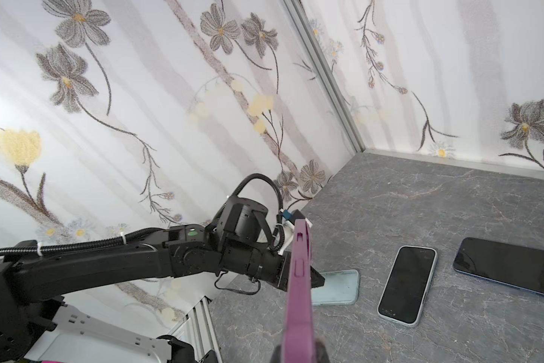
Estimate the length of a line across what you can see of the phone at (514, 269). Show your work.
Physical span ≈ 6.7 cm
Edges: (510, 286), (520, 246)
Span in pixels = √((520 − 510)² + (286 − 246)²) = 41 px
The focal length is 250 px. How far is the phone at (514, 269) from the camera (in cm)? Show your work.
Distance from the camera = focal length × physical span ÷ span in pixels = 250 × 6.7 ÷ 41 = 40.9 cm
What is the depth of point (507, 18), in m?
0.41
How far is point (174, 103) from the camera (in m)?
0.65
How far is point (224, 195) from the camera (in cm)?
78.3
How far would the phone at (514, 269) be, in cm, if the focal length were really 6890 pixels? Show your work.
Distance from the camera = focal length × physical span ÷ span in pixels = 6890 × 6.7 ÷ 41 = 1125.9 cm
